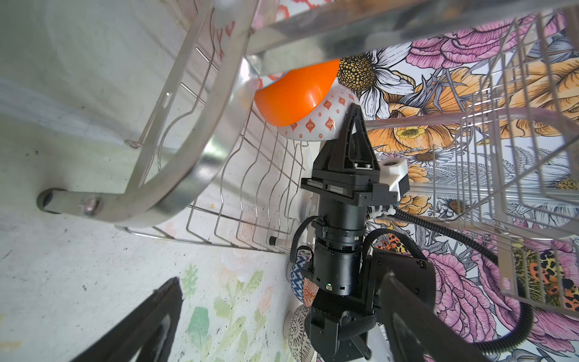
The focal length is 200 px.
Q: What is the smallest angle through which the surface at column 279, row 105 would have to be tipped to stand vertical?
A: ~1 deg.
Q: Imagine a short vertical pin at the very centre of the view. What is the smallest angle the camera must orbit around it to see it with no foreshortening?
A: ~26 deg.
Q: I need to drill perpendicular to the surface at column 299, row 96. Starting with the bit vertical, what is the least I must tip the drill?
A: ~69 deg.
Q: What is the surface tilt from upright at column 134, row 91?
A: ~90 deg.
